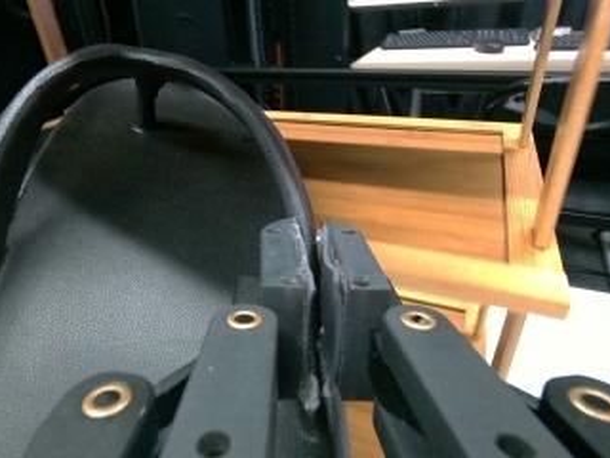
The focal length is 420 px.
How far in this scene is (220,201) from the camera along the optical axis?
183mm

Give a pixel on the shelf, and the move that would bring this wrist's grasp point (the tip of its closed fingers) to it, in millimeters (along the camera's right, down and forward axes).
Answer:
(429, 205), offset (71, -20, 129)

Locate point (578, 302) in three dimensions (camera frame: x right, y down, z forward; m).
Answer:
(0.277, 0.075, 0.443)

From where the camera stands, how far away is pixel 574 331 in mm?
404

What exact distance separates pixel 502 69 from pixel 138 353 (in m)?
1.146

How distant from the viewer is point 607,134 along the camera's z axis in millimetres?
987

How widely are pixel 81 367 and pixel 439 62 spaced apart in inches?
47.73

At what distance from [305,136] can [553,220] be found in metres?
0.213

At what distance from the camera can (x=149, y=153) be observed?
200 mm

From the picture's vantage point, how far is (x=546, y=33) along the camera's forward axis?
26.8 centimetres

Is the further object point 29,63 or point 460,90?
point 29,63

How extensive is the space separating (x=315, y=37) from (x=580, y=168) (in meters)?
0.993

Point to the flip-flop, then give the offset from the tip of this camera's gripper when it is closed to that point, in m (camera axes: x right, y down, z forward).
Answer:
(105,266), offset (-0.085, 0.009, 0.058)

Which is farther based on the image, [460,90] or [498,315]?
[460,90]

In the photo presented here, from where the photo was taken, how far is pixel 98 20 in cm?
126.4

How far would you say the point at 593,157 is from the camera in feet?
3.957

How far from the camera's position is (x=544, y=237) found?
0.188 metres

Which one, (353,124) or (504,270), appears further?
(353,124)

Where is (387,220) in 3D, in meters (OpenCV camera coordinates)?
(0.044, -0.005, 0.228)
